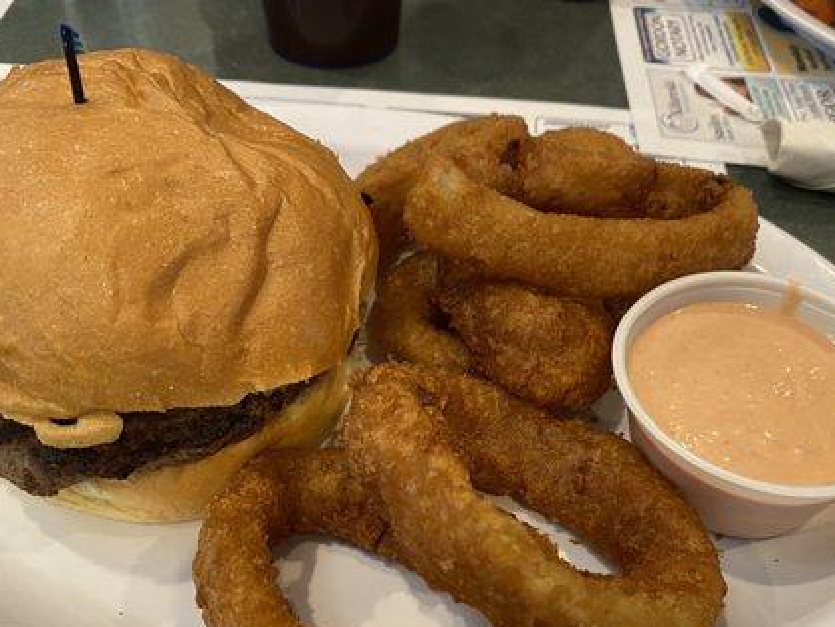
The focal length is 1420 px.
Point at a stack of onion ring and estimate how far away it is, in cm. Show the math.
Location: (457, 560)
Edge pixels: (199, 588), (711, 544)
Apparent size = sqrt((711 - 199)^2 + (588 - 544)^2) = 514 px
True size: about 10.9 cm
Distance from the camera = focal length * true size / apparent size = 1420 * 10.9 / 514 = 30.1 cm
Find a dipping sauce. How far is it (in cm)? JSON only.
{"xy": [758, 393], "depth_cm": 33.1}
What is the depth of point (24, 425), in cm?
31.7
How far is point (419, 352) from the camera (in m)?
0.362
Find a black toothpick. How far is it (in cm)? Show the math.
Location: (74, 62)
Edge pixels: (68, 24), (80, 104)
Apparent size = sqrt((80 - 68)^2 + (104 - 24)^2) = 81 px
True size: about 1.8 cm
Distance from the camera = focal length * true size / apparent size = 1420 * 1.8 / 81 = 31.6 cm
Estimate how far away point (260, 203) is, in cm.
32.0
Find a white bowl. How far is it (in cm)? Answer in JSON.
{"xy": [742, 491], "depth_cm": 31.8}
